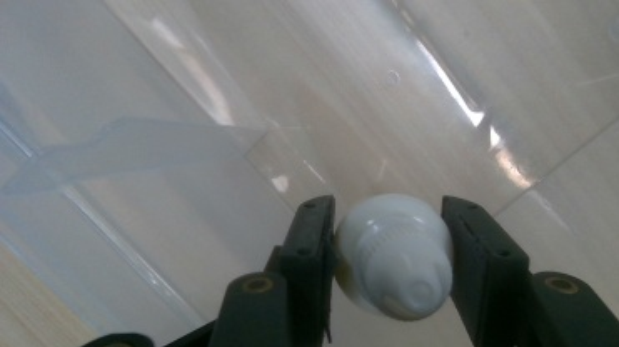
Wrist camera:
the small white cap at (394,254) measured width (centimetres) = 2.7
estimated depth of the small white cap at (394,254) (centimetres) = 7.6
